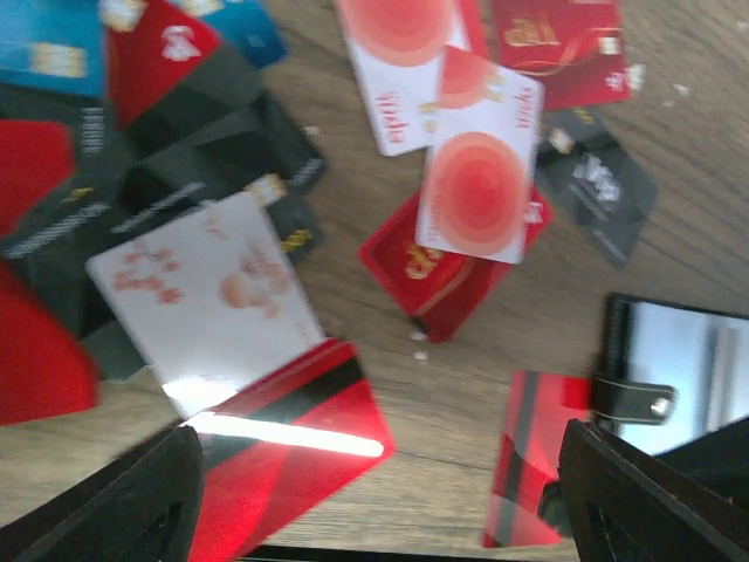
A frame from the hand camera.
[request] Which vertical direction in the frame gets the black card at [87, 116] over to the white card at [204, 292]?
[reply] Down.
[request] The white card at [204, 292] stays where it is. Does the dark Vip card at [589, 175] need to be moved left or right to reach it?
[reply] Left.
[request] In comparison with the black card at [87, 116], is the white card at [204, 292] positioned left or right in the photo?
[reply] Right.
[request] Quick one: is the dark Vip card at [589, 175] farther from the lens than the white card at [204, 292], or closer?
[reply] Farther.
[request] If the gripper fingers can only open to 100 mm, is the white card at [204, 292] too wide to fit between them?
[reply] No.
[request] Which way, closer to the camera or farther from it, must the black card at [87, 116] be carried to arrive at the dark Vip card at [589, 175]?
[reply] Farther.
